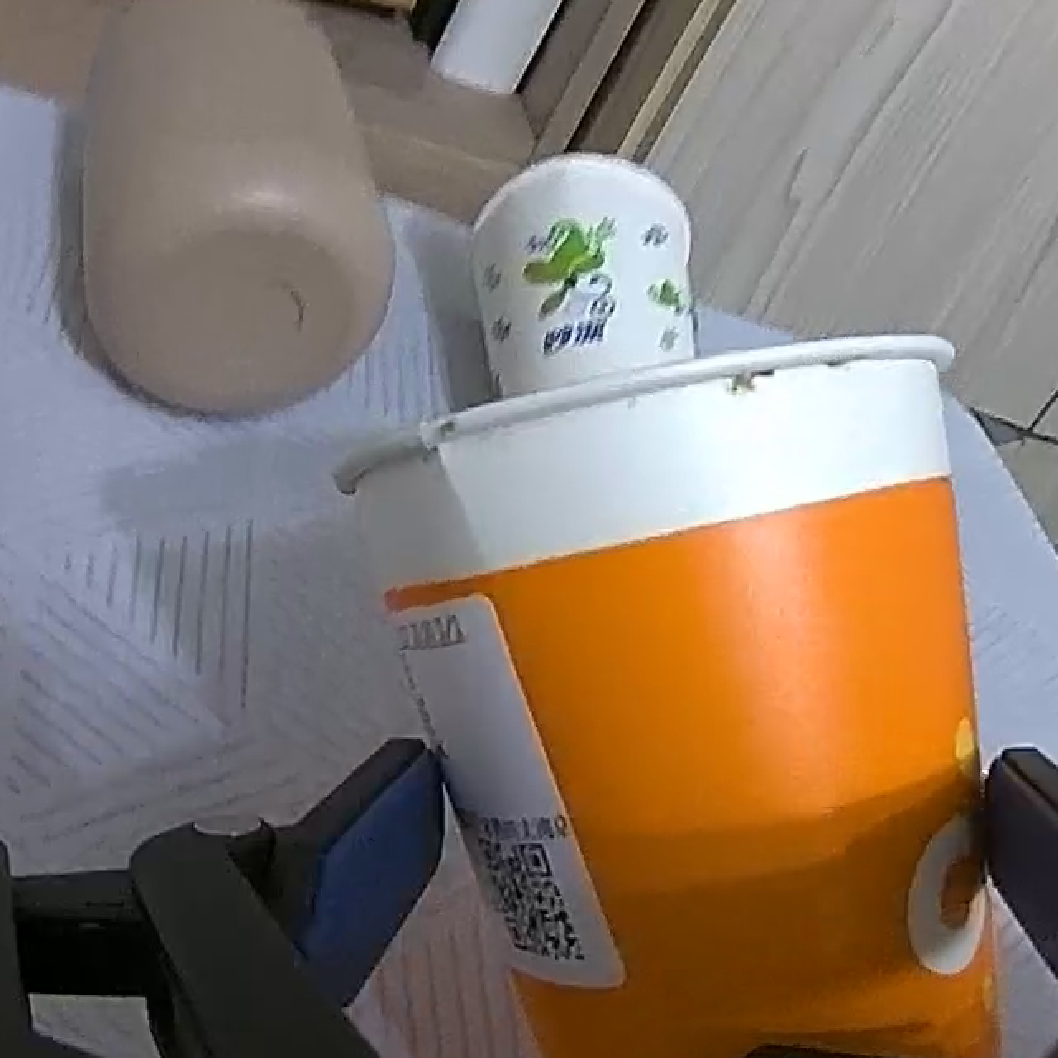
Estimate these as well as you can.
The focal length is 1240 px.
Prompt: If the robot clears objects from right to left in the image, which does it pick first, the beige bottle at x=233, y=217 or the orange paper cup?
Response: The orange paper cup

Prompt: Someone ordered these by distance from the lens, farthest first: the beige bottle at x=233, y=217, then the orange paper cup. Is that wrong or correct?
Response: Correct

Prompt: Excluding the object nearer the left edge of the view, which one remains, the beige bottle at x=233, y=217 or the orange paper cup?
Response: The orange paper cup

